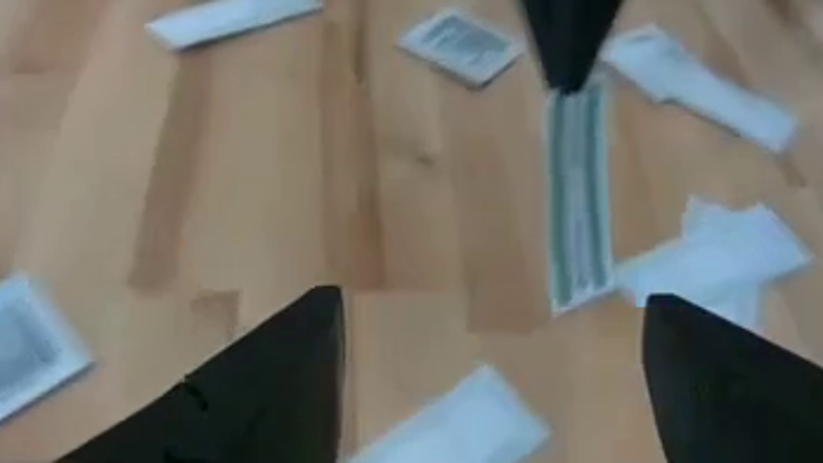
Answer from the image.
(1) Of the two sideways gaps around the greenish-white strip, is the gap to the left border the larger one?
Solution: Yes.
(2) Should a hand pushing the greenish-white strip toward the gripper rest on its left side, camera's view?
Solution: No.
